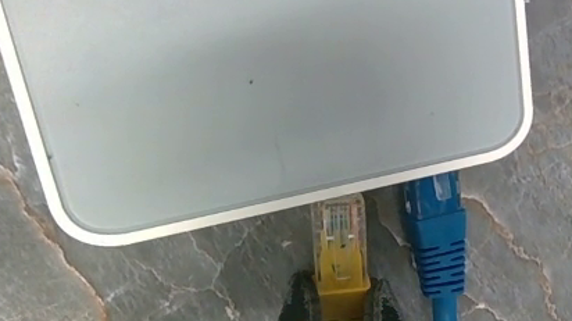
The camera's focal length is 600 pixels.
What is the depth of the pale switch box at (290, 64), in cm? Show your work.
Actual span ~ 9.8 cm
Endpoints: (6, 64), (526, 64)
Span in the image = 526 - 6 = 520 px
Distance from the camera = focal length * actual span / span in the image = 600 * 9.8 / 520 = 11.3 cm
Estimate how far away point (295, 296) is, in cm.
12.9
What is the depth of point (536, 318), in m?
0.177
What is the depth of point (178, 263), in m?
0.143
